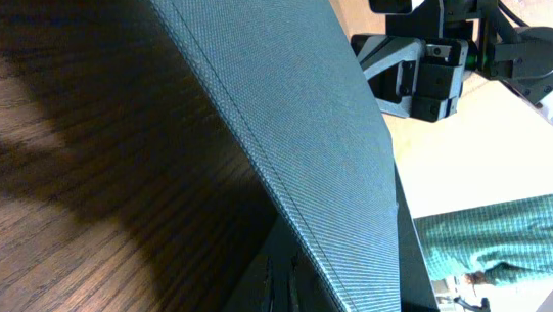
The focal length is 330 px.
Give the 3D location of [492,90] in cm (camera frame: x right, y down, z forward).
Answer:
(53.5, -16.2, 80.4)

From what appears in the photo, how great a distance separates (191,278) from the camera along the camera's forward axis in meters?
0.148

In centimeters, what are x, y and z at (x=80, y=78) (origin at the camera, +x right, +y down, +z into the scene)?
(-7.2, -2.8, 12.2)

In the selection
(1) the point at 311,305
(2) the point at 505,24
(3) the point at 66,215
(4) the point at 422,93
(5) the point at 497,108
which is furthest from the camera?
(5) the point at 497,108

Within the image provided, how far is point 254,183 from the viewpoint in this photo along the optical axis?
0.718 feet

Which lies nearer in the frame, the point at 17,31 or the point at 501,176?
the point at 17,31

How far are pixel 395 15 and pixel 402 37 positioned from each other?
36 millimetres

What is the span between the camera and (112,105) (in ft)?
0.435

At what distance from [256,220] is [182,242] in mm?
67

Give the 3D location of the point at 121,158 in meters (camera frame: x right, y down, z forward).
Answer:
(-0.060, 0.001, 0.130)

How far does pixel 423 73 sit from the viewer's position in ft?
0.916

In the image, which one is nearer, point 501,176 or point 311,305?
point 311,305

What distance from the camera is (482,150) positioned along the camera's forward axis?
0.861 m

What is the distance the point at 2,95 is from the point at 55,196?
0.033 m

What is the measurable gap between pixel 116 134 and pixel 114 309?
63 millimetres

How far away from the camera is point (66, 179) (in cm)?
10.9

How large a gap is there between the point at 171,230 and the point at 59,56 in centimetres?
7.8

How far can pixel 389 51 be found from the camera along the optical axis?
0.259 meters

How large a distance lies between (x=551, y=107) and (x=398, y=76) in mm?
185

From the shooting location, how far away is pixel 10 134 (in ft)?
0.320

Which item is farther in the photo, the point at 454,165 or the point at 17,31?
the point at 454,165

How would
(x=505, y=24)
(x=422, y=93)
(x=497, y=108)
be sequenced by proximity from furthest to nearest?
(x=497, y=108)
(x=505, y=24)
(x=422, y=93)

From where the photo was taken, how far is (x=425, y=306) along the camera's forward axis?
0.316 meters
